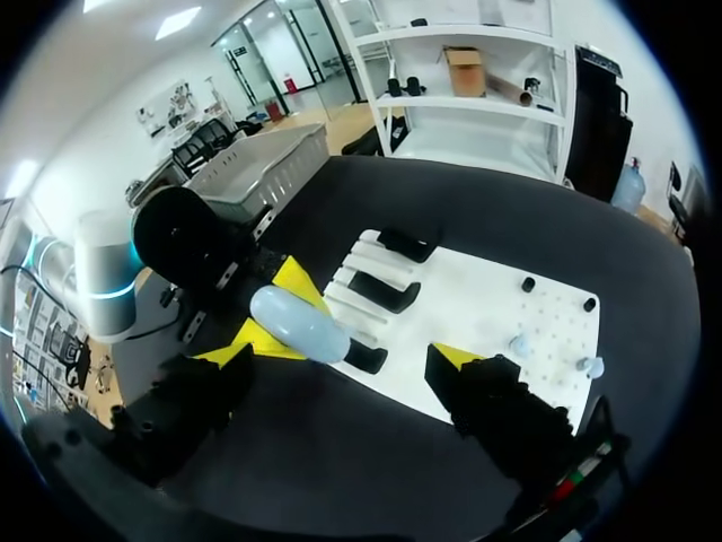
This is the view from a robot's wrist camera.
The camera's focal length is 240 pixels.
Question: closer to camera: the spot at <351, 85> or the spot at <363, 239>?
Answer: spot at <363, 239>

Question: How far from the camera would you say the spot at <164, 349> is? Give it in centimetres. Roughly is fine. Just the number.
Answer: 28

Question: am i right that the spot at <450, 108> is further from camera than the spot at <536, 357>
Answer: Yes.

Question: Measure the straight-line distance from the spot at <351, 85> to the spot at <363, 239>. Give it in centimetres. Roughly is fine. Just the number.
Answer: 362

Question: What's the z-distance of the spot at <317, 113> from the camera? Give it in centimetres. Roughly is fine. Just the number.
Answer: 315

